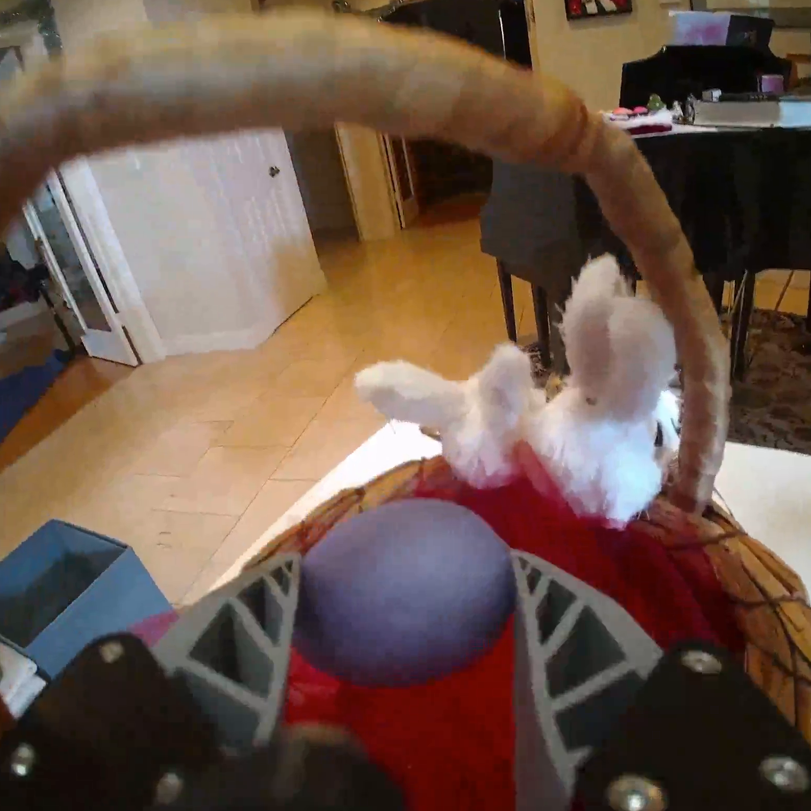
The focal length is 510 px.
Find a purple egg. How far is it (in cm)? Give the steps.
Pixel: (410, 600)
Edges: (402, 685), (407, 499)
Span in pixels = √((407 - 402)² + (685 - 499)²) = 186 px
Actual span ≈ 4.0 cm
Distance from the camera = focal length · actual span / span in pixels = 510 · 4.0 / 186 = 11.0 cm
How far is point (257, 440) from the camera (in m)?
2.108
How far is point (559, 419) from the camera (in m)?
0.186
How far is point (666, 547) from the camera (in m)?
0.187
